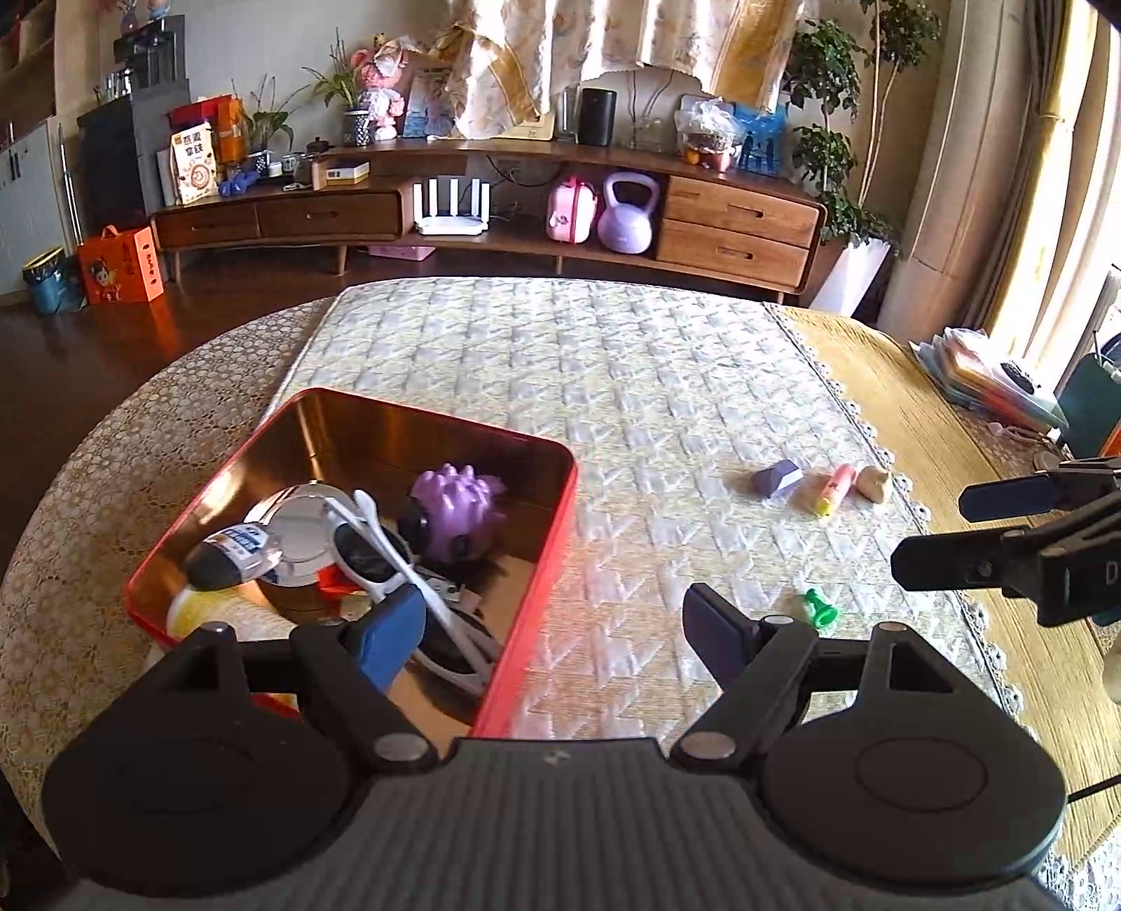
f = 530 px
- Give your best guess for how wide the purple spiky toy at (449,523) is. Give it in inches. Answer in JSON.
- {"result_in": 2.0}
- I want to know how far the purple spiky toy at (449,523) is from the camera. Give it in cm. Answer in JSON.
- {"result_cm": 25.3}
